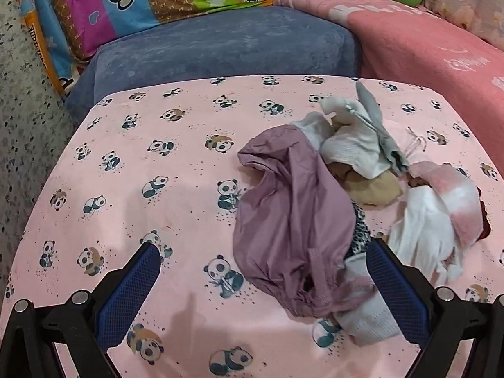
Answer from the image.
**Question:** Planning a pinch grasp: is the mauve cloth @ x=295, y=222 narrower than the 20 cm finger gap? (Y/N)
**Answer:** Y

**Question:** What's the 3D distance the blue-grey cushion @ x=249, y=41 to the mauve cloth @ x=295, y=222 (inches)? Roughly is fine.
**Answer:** 20 in

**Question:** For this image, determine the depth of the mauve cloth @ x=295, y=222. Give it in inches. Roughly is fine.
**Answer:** 7 in

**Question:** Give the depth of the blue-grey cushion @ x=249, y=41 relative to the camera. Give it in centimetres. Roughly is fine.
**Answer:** 56 cm

